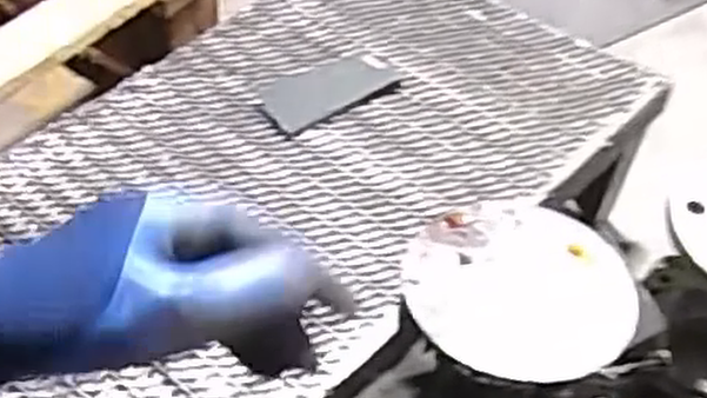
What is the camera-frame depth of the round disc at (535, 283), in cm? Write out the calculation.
Edges: (402, 293), (639, 295)
Physical size across the view ≈ 17.8 cm
Size in pixels = sqrt((639 - 402)^2 + (295 - 293)^2) = 237 px
Focal length ≈ 920 px
Depth = focal length * physical size / size in pixels = 920 * 17.8 / 237 = 69.1 cm
